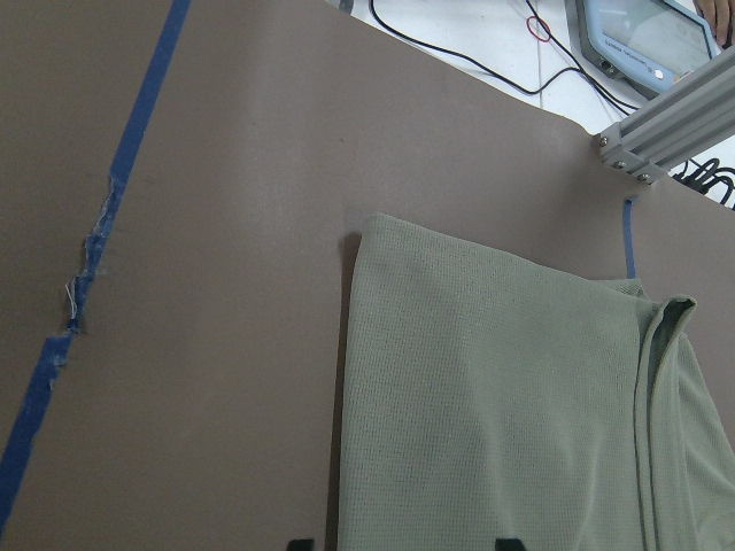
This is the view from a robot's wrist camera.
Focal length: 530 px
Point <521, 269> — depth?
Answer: Point <521, 269> sits about 394 millimetres away.
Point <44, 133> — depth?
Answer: Point <44, 133> sits about 275 millimetres away.
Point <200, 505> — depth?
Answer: Point <200, 505> sits about 251 millimetres away.
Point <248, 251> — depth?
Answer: Point <248, 251> sits about 305 millimetres away.
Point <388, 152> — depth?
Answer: Point <388, 152> sits about 379 millimetres away.
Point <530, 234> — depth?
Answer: Point <530, 234> sits about 417 millimetres away.
